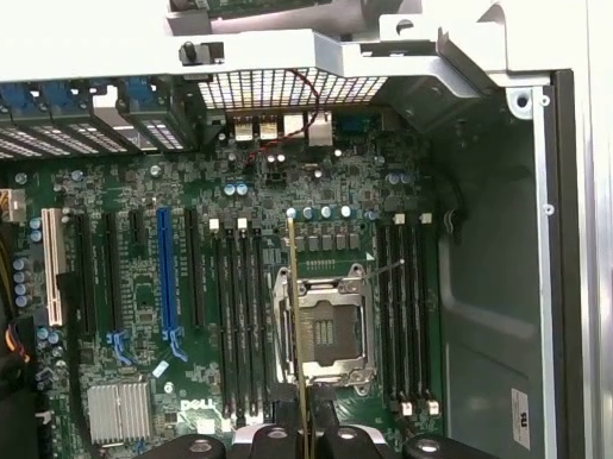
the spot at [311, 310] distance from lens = 35.6 centimetres
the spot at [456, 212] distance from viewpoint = 34.0 centimetres
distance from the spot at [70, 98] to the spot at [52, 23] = 17.6 centimetres
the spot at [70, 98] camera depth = 23.3 centimetres
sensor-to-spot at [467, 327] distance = 33.0 centimetres
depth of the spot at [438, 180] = 36.3 centimetres
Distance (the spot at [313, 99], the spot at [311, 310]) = 15.4 centimetres
